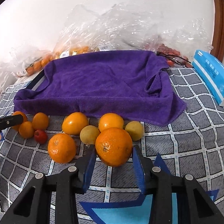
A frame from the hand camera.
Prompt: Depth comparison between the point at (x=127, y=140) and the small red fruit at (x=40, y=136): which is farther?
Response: small red fruit at (x=40, y=136)

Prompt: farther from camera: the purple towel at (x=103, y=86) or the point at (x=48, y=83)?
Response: point at (x=48, y=83)

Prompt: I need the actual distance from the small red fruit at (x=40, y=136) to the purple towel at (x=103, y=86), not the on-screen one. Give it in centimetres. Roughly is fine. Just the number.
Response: 15

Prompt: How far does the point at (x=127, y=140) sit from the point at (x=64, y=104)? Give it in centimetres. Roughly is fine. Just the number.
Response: 12

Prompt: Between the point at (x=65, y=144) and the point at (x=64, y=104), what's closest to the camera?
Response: point at (x=65, y=144)

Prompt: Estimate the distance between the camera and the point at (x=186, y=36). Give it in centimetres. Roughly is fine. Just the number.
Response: 26

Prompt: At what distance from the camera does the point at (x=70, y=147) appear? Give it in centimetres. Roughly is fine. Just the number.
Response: 13

